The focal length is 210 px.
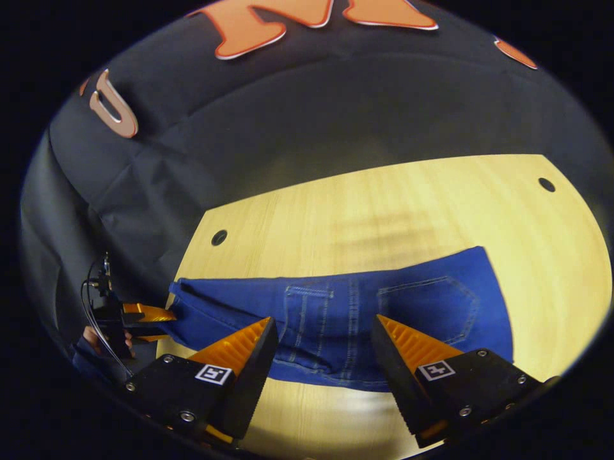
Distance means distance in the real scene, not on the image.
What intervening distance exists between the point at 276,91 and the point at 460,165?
455 mm

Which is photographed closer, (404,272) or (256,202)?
(404,272)

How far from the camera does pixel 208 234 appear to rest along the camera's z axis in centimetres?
55.3

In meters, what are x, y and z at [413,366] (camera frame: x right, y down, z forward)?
(0.049, 0.073, 0.067)

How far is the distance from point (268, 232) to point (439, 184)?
0.409 metres

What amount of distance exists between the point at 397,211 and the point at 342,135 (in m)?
0.206

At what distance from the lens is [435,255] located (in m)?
0.291

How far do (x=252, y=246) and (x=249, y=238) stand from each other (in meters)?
0.033

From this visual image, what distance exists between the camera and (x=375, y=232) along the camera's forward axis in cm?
36.6

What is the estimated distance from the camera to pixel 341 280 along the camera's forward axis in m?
0.309

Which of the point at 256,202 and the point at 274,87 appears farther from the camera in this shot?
the point at 256,202

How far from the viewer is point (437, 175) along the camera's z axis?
1.301 ft

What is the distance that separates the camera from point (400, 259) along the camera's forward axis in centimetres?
31.1

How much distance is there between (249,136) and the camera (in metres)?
0.378

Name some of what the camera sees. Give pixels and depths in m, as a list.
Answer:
- jeans [348, 306]: 0.271 m

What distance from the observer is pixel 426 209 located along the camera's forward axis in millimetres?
355

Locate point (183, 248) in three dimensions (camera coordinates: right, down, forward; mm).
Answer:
(-476, 75, 684)
